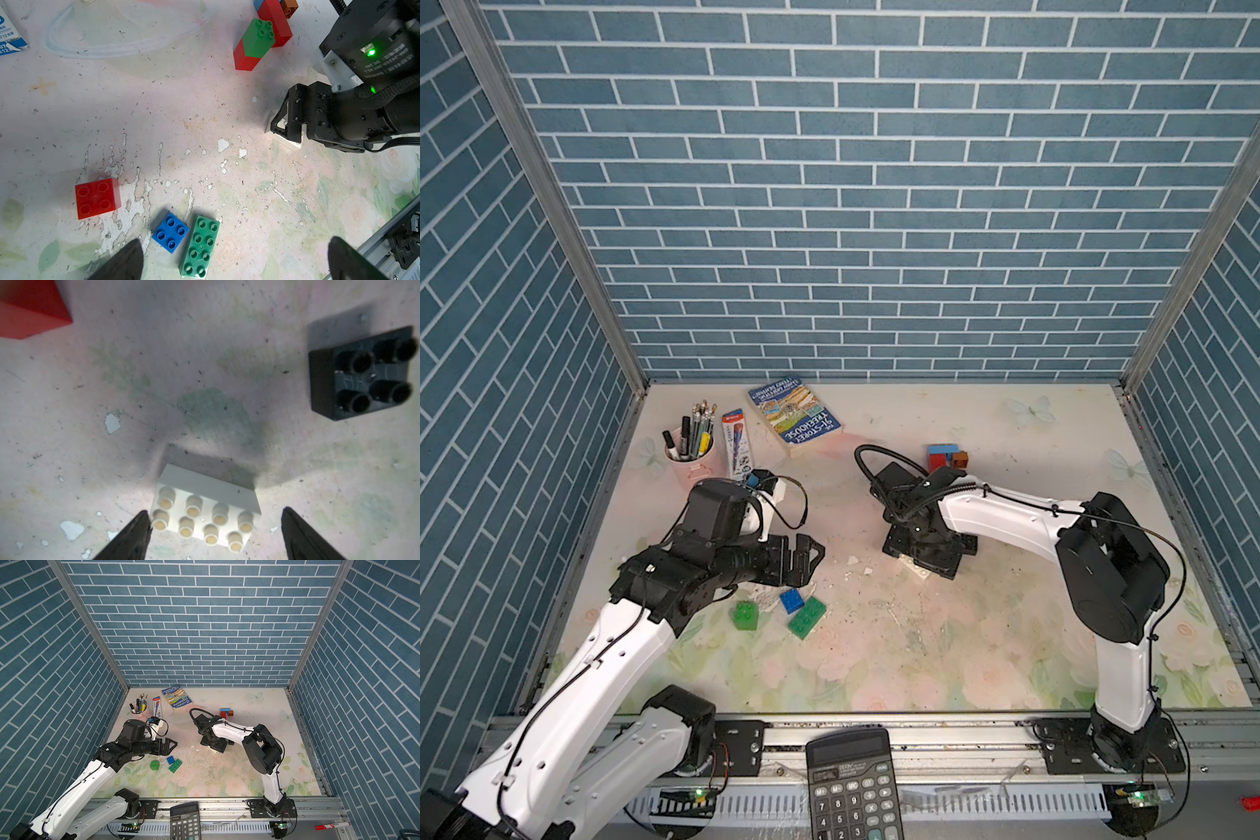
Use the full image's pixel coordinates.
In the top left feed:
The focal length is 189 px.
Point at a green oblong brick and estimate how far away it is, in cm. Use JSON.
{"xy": [200, 246], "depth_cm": 23.3}
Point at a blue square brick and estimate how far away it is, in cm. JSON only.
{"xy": [170, 233], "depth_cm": 22.4}
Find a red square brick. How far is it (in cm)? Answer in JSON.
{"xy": [97, 198], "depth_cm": 19.0}
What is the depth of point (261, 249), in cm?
28.0
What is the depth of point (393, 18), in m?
0.12
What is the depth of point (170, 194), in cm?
25.0
